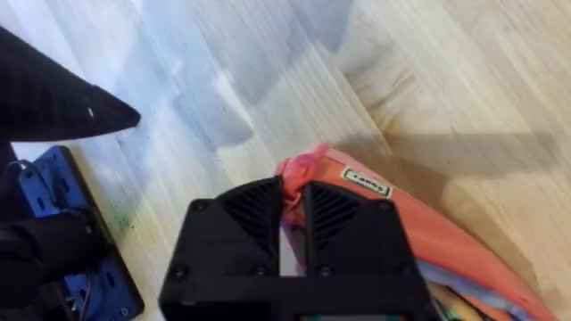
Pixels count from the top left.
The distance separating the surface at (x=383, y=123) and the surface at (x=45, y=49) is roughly 37.2 cm.
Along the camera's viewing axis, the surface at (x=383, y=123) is 26.8 cm out.
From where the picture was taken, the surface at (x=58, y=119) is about 14.5 cm away.
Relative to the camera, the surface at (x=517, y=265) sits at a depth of 24.3 cm.
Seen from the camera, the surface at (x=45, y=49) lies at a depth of 36.2 cm.
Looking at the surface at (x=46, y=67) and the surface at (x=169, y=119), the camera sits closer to the surface at (x=46, y=67).
